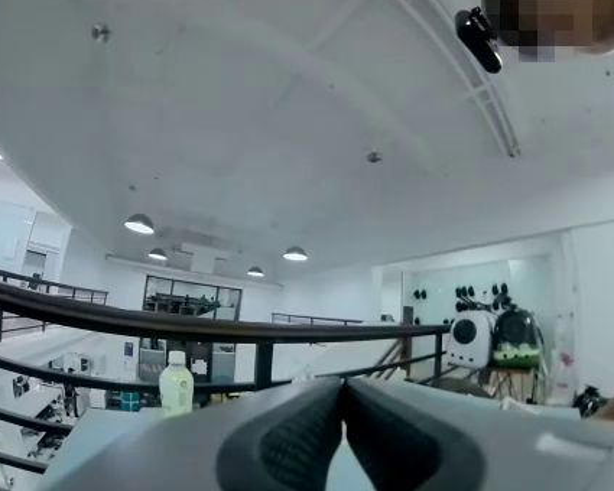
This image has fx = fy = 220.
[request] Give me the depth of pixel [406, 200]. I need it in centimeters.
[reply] 393.6 centimeters
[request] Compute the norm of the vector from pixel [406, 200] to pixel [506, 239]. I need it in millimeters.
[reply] 1978 millimeters
